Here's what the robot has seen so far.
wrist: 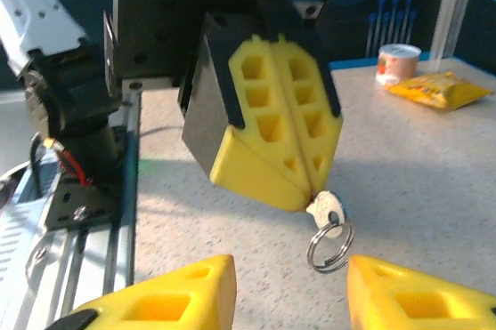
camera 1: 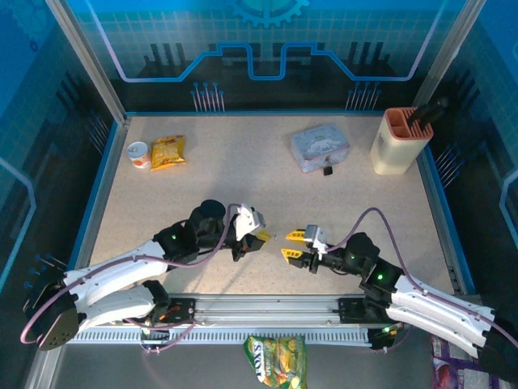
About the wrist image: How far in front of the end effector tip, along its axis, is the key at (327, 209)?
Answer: 30 millimetres.
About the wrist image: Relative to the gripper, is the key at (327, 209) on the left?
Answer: No.
